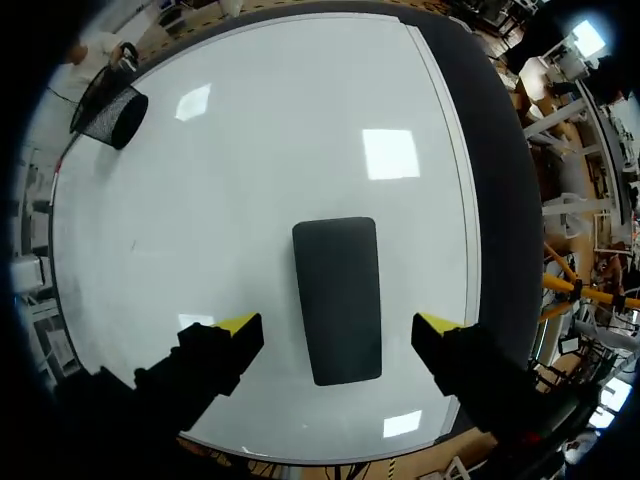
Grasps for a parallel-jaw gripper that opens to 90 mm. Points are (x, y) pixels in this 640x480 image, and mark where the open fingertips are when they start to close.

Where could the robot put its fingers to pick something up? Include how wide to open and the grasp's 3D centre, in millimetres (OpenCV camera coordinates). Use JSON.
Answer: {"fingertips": [[291, 302], [387, 292]], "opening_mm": 69, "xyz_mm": [4, 41, 145]}

